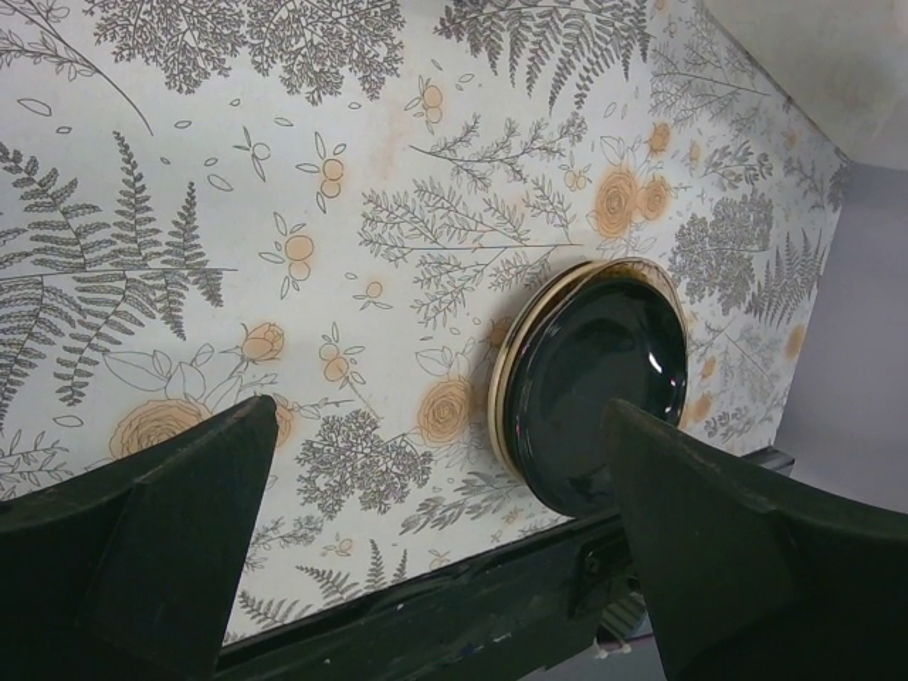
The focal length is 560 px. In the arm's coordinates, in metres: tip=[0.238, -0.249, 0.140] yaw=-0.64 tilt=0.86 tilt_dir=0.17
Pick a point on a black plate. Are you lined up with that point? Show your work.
Black plate: pixel (610, 344)
Where the gripper would land if lowered vertically: (264, 323)
Error right in the picture ≈ 0.206 m
Error up in the picture ≈ -0.040 m
Picture right, in the arm's axes = (cos(yaw), sin(yaw)) = (cos(-0.64), sin(-0.64)) = (0.802, -0.597)
Picture up, in the arm's axes = (-sin(yaw), cos(yaw)) = (0.597, 0.802)
Move = error right × picture right + error up × picture up = 0.206 × (0.802, -0.597) + (-0.040) × (0.597, 0.802) = (0.141, -0.155) m
Target = tip + move = (0.238, -0.249) + (0.141, -0.155) = (0.379, -0.404) m
Distance to move = √(0.141² + (-0.155)²) = 0.210 m
Lined up (within 0.02 m)? 0.210 ≥ 0.02, so no
